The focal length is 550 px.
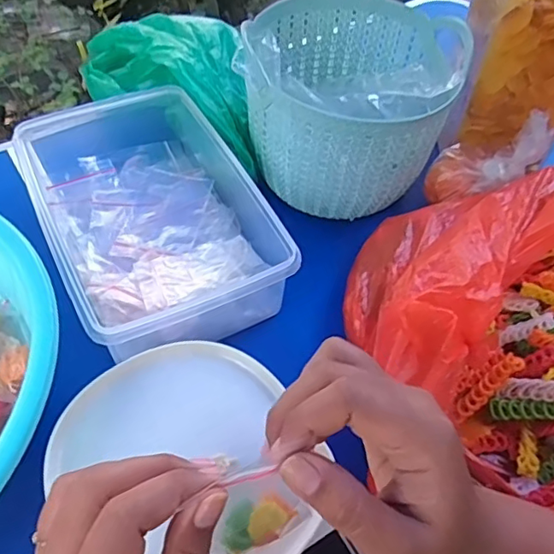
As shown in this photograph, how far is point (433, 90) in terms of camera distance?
46.1 cm

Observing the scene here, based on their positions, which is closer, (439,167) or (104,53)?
(439,167)

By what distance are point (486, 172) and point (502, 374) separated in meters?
0.20

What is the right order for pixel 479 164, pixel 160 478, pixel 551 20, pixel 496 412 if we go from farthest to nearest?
pixel 479 164, pixel 551 20, pixel 496 412, pixel 160 478

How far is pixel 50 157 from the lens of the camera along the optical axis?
52.9 centimetres

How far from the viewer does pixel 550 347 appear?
0.38 meters

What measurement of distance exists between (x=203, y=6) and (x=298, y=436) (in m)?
1.63

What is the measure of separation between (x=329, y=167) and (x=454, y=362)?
0.18 meters

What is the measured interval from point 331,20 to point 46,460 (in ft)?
1.47

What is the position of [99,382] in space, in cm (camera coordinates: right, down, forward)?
(-11.1, 6.6, 33.7)

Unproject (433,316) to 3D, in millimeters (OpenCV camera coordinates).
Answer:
(94, 24, 330)

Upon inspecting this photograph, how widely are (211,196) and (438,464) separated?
0.33 meters

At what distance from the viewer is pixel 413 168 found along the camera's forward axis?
0.46m

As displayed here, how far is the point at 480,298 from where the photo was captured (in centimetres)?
34.9

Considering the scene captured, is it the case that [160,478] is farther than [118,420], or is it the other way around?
[118,420]

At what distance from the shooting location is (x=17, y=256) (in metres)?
0.35

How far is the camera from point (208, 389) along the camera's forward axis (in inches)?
13.87

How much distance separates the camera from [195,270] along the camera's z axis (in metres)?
0.42

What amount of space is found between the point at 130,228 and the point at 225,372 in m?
0.17

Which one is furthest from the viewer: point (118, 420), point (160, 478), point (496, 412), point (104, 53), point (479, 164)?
point (104, 53)

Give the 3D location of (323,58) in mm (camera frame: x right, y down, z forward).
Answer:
(46, -216, 548)

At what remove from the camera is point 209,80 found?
494mm

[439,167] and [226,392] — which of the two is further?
[439,167]
